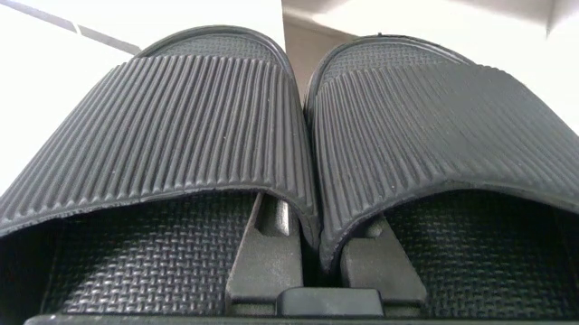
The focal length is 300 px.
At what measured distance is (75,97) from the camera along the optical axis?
1074 millimetres

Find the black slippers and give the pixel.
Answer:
(181, 126)

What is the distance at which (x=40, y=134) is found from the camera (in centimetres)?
101.4
